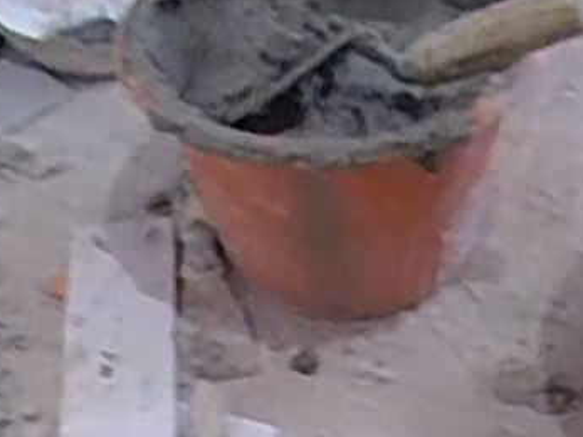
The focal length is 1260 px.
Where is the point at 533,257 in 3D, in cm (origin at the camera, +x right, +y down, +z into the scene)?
(17.9, 2.9, 92.7)

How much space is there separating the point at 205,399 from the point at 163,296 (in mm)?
96

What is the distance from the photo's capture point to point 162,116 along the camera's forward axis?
775mm

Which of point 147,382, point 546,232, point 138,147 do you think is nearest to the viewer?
point 147,382

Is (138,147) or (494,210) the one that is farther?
(138,147)

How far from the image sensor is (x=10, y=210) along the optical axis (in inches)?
39.05

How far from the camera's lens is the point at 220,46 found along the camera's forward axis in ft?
2.921

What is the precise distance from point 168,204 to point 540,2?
36.9 centimetres

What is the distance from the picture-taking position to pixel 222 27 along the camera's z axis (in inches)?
34.79

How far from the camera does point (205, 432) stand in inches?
31.97

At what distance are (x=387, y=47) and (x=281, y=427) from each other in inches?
10.09

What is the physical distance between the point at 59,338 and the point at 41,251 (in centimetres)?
9.0

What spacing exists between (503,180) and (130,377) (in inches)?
12.45

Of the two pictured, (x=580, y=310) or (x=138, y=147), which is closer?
(x=580, y=310)

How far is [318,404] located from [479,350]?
0.125 m

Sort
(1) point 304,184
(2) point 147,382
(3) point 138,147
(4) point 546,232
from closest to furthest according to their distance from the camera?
(1) point 304,184 < (2) point 147,382 < (4) point 546,232 < (3) point 138,147

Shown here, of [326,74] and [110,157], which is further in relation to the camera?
[110,157]

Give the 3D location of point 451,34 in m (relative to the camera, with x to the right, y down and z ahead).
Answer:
(0.095, -0.109, 0.752)

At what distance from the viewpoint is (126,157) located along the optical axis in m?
1.049

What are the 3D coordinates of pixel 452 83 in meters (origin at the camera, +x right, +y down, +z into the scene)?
(0.099, -0.083, 0.774)

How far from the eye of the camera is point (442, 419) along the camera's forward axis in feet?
2.710

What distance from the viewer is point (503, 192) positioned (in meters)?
0.942

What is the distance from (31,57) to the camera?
1114mm
